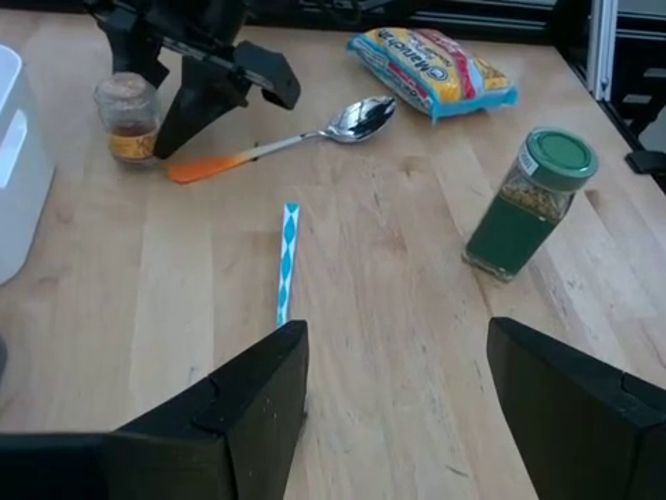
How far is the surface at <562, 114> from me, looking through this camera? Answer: About 473 mm.
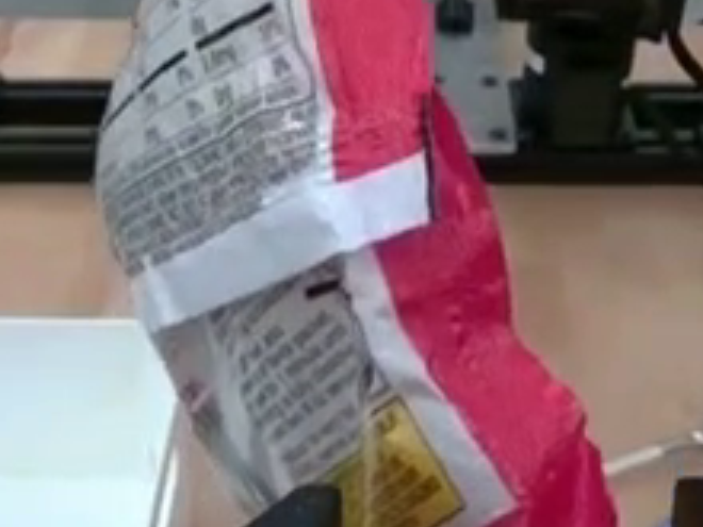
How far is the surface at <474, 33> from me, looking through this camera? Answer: About 623 mm.
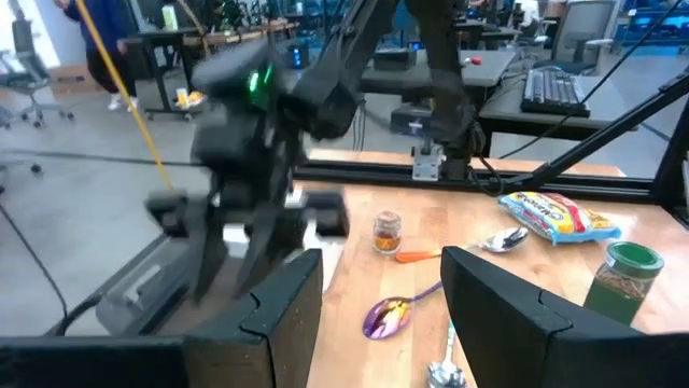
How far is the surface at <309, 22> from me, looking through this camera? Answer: About 5355 mm.
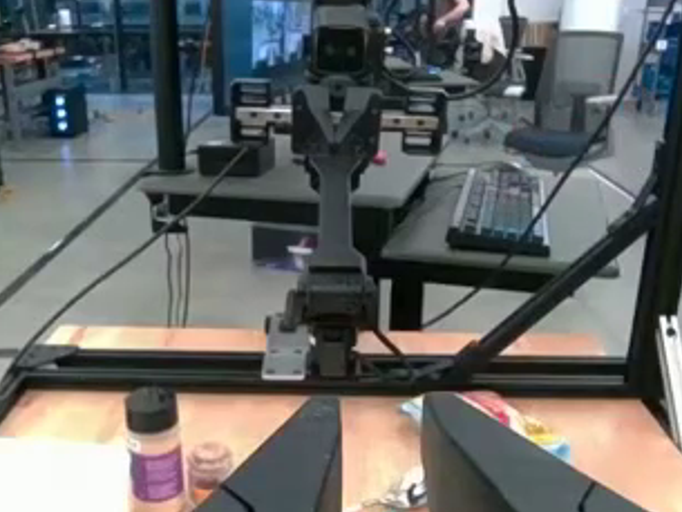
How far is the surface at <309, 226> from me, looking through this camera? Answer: About 1167 mm.
